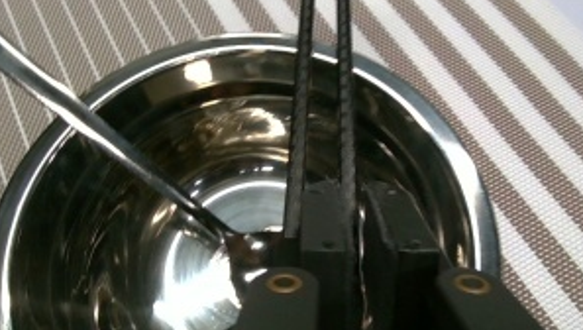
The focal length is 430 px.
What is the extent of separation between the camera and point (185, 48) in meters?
0.142

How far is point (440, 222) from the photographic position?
12.3 centimetres

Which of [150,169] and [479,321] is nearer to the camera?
[479,321]

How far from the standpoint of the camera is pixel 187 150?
15.7 centimetres

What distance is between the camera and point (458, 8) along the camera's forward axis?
0.212m

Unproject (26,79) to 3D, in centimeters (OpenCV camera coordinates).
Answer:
(-7.5, -2.4, 12.5)

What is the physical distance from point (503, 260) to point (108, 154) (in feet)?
0.475

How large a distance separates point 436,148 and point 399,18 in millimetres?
111

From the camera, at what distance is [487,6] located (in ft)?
0.696

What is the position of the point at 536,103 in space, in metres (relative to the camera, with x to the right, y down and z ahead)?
(0.110, -0.028, 0.187)

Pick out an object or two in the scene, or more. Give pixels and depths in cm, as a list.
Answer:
- steel bowl (95,252): 14.0 cm

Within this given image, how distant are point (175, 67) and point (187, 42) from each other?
0.033 feet

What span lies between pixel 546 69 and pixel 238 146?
0.147 m

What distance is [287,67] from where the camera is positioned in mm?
143

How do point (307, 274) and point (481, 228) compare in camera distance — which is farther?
point (481, 228)

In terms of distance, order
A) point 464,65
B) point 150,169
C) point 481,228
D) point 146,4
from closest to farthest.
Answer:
point 481,228 < point 150,169 < point 464,65 < point 146,4

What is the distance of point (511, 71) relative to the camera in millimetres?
195

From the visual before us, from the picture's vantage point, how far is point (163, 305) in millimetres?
151
